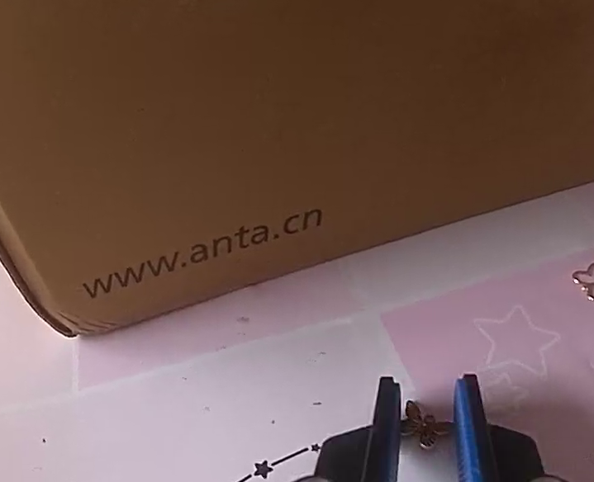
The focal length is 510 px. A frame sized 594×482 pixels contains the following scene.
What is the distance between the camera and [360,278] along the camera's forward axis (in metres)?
0.163

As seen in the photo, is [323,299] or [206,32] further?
[323,299]

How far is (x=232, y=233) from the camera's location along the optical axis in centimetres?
14.9

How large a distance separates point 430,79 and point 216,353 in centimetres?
10.0

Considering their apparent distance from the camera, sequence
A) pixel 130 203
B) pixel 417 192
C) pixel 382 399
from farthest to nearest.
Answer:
pixel 417 192 → pixel 130 203 → pixel 382 399

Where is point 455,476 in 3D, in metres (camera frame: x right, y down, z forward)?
(0.037, 0.058, 0.110)

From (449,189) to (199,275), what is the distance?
86mm

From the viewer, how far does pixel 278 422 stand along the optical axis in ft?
0.422

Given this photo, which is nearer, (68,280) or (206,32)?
(206,32)

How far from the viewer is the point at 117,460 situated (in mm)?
125

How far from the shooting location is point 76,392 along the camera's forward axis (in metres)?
0.142

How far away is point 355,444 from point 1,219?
10.5 centimetres

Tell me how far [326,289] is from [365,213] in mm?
27

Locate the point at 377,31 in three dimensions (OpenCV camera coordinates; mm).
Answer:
(18, -52, 118)

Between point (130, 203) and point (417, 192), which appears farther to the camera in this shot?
point (417, 192)

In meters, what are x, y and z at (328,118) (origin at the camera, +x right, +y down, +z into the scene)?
(0.008, -0.032, 0.132)

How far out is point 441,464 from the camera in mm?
114

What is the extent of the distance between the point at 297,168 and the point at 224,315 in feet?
0.170

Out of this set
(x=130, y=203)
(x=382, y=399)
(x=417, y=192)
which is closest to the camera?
(x=382, y=399)

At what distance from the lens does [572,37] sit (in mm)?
134

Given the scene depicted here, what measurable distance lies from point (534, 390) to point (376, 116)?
0.289 ft

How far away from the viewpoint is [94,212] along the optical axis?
0.421ft

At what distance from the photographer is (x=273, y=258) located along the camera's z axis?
0.526 feet
